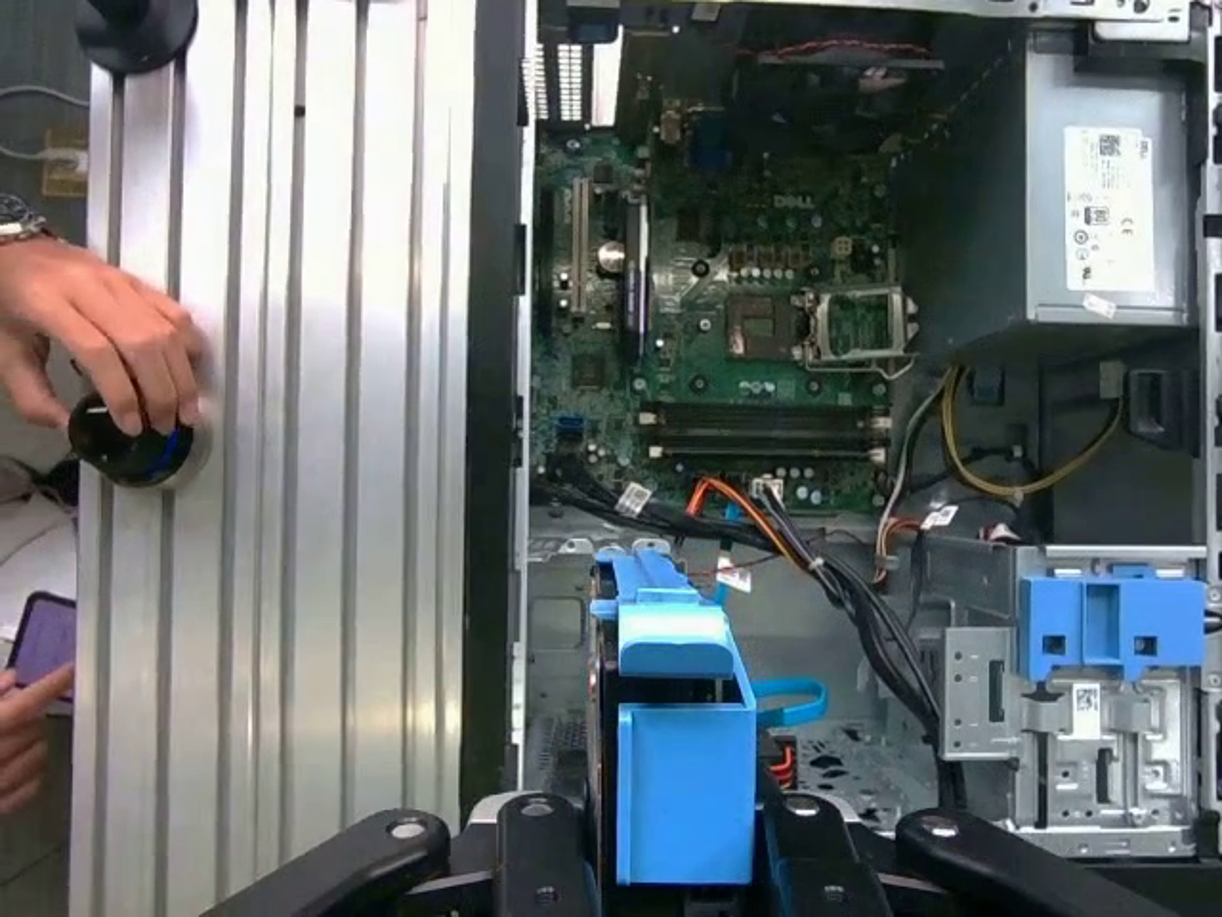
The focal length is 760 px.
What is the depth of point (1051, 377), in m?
0.494
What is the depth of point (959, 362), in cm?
46.6
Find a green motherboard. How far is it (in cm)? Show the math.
Pixel: (722, 316)
Opposite edges: (702, 474), (729, 168)
Apparent size = sqrt((729 - 702)^2 + (474 - 168)^2) = 307 px
True size: about 20.1 cm
Depth = focal length * true size / apparent size = 760 * 20.1 / 307 = 49.8 cm
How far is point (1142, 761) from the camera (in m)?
0.344
